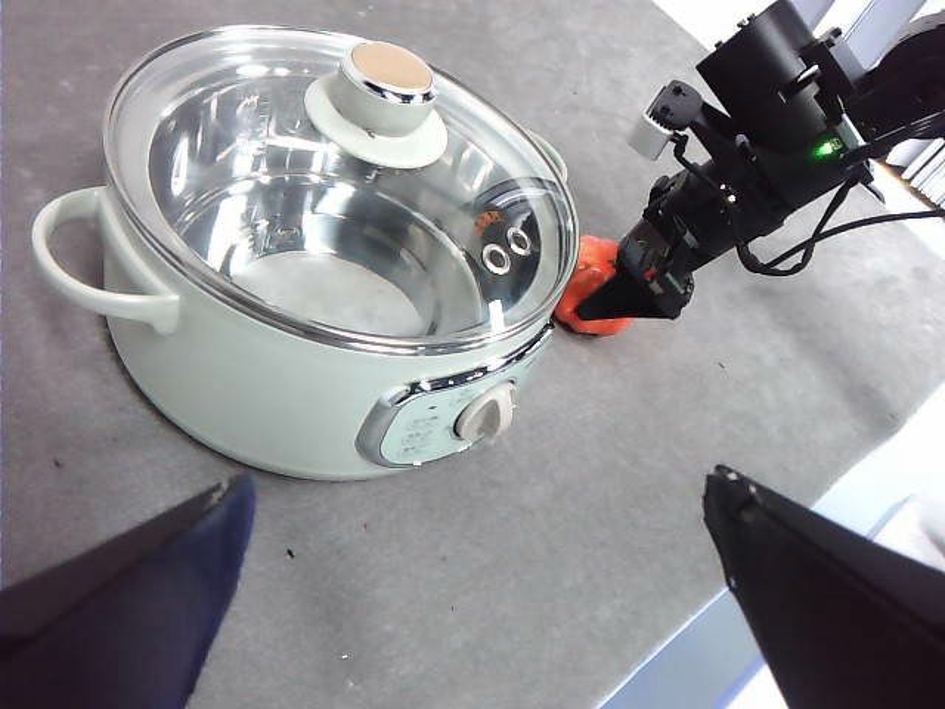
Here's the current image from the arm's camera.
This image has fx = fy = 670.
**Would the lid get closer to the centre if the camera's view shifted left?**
yes

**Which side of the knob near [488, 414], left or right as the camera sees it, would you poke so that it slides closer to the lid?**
right

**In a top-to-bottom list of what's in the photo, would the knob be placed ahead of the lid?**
no

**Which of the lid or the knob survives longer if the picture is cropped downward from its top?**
the knob

